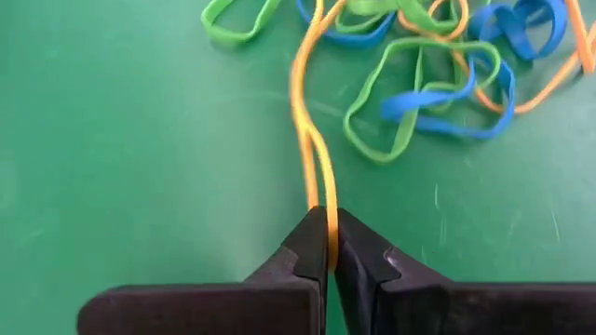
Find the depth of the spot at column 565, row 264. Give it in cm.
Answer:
11.0cm.
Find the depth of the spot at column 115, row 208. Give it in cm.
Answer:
12.1cm.
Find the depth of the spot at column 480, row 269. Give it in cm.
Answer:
11.0cm.
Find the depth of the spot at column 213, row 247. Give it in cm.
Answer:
11.5cm.
